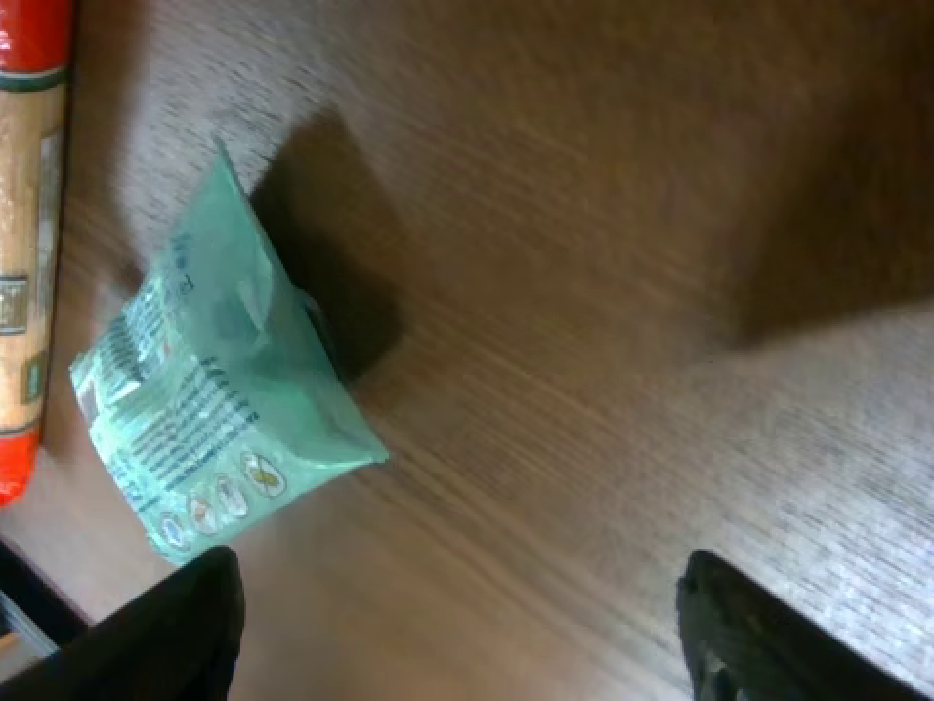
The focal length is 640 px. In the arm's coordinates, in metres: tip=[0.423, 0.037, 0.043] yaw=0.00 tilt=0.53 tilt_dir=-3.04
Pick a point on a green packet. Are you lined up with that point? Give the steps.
Green packet: at (231, 428)
Where the gripper would land: (580, 420)
Gap right in the image: about -0.067 m
Gap up in the image: about -0.006 m
Image right, in the arm's axes = (cos(yaw), sin(yaw)) = (cos(0.00), sin(0.00)) = (1.000, 0.000)
Image up, in the arm's axes = (-sin(yaw), cos(yaw)) = (0.000, 1.000)
Move = gap right * image right + gap up * image up = -0.067 * (1.000, 0.000) + (-0.006) * (0.000, 1.000) = (-0.067, -0.006) m
Goal = tip + move = (0.423, 0.037) + (-0.067, -0.006) = (0.356, 0.031) m
Distance to move = sqrt((-0.067)^2 + (-0.006)^2) = 0.067 m
Lined up (within 0.02 m)? 0.067 >= 0.02, so no
